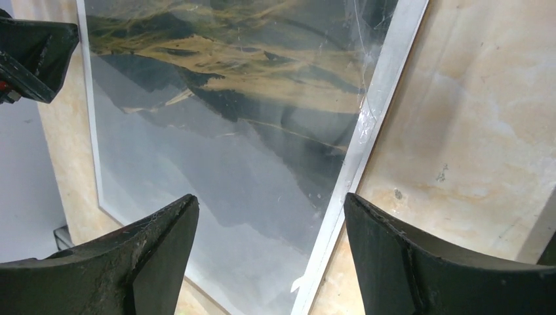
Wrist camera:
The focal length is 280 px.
Depth-wise, how much farther is pixel <59, 234> than pixel <412, 281> in centimetres? Tell me briefly. About 44.6 cm further away.
